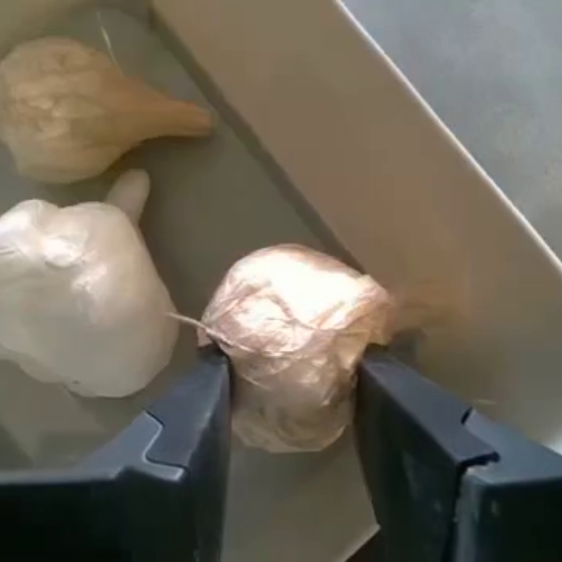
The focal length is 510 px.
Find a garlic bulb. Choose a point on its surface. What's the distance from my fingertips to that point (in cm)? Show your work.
Where the fingertips would meet: pixel (304, 368), depth ≈ 10.9 cm
Garlic bulb: pixel (292, 341), depth ≈ 10.0 cm
Forward = object depth − fingertip depth = 10.0 − 10.9 = -0.9 cm
Right of the fingertips ≈ -0.3 cm
Down from the fingertips ≈ -0.7 cm
Distance = √(forward² + right² + down²) = √((-0.9)² + (-0.3)² + (-0.7)²) = 1.2 cm
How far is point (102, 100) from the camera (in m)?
0.147
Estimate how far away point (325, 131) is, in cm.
13.7
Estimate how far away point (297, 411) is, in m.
0.100
